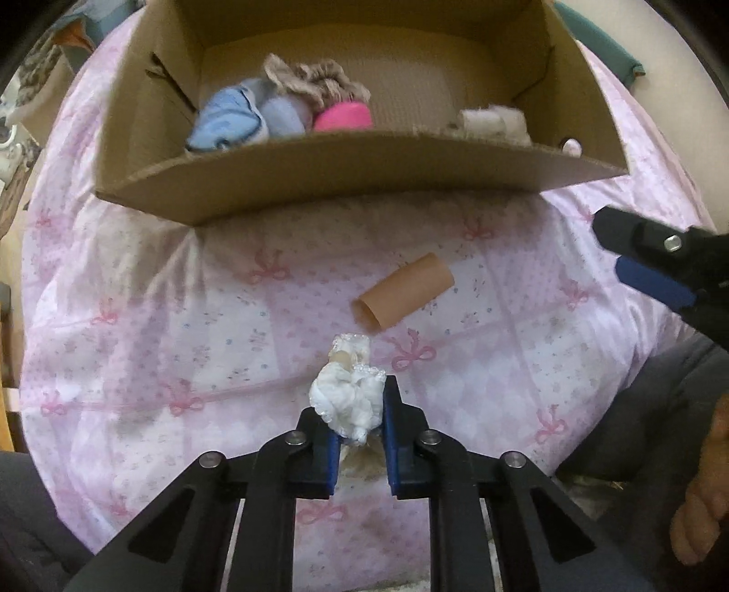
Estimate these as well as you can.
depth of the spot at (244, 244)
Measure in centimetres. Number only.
15.0
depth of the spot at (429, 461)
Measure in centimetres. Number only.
7.1
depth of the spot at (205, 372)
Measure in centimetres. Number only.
13.1
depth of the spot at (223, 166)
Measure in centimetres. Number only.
8.2
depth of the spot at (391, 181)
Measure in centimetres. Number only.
14.3
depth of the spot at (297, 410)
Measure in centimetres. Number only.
13.3
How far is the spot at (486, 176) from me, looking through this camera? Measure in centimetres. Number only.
13.9
